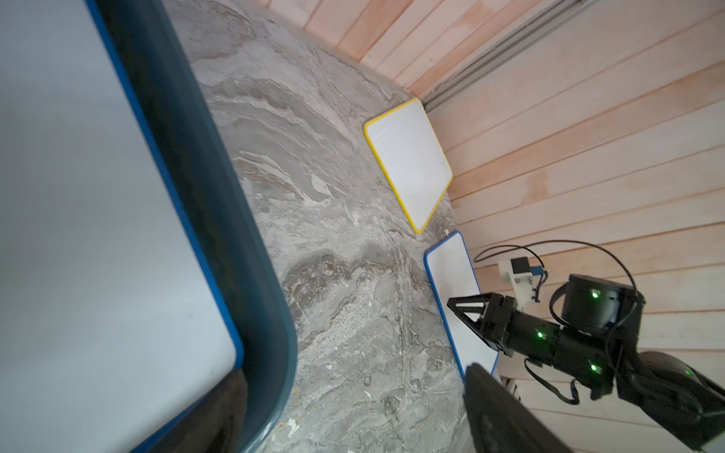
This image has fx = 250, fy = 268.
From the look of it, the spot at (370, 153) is 0.425 m from the camera.
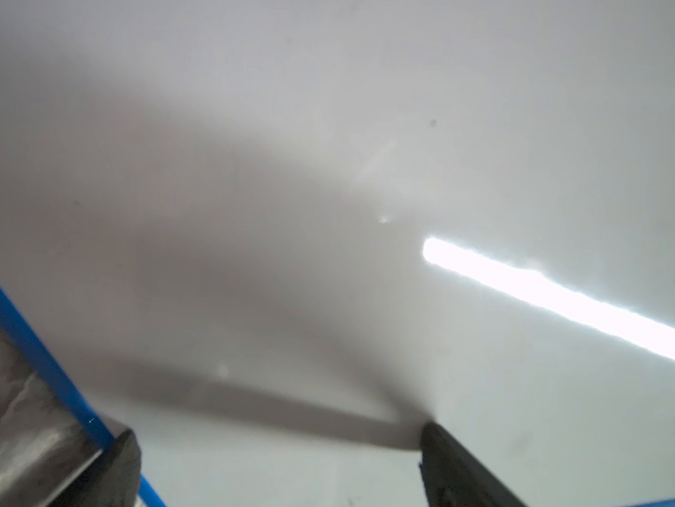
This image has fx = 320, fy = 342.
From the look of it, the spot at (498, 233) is 0.075 m from the camera.
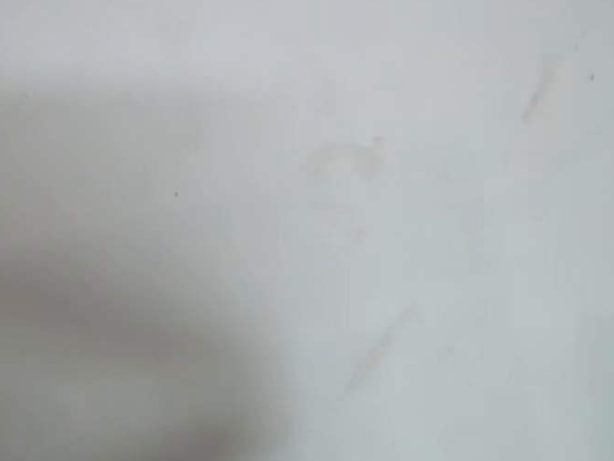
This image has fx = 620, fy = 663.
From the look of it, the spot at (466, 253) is 0.168 m from the camera.
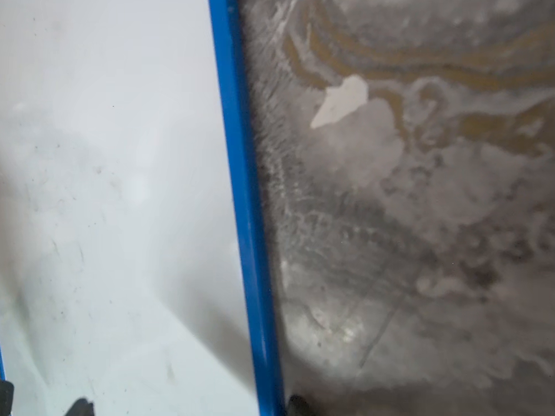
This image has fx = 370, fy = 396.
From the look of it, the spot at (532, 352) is 0.073 m from the camera.
